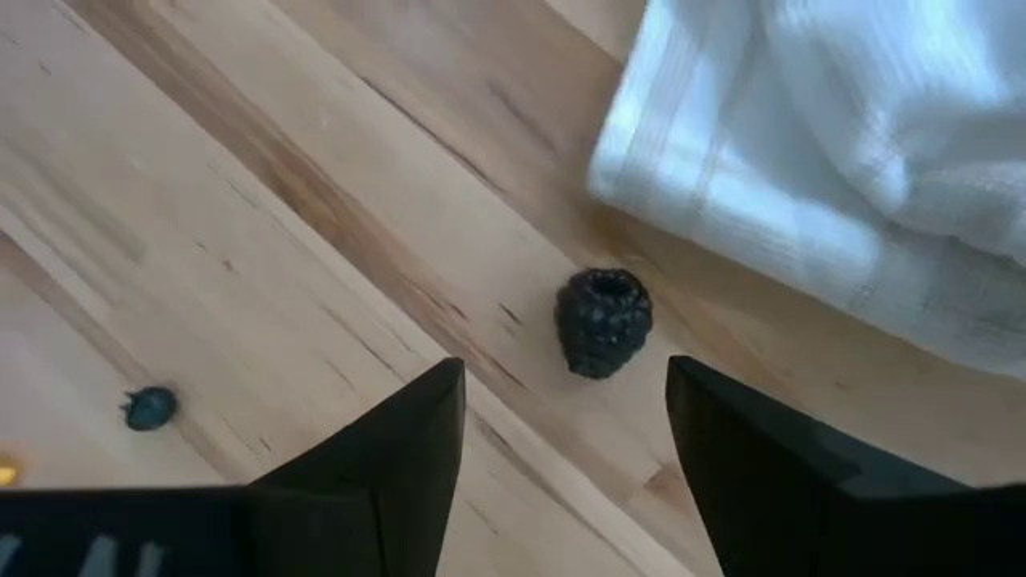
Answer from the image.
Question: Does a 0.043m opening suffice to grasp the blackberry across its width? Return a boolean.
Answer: true

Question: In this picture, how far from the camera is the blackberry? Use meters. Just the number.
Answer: 0.114

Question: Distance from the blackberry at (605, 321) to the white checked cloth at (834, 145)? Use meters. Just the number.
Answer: 0.057

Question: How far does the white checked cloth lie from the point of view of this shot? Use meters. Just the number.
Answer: 0.101

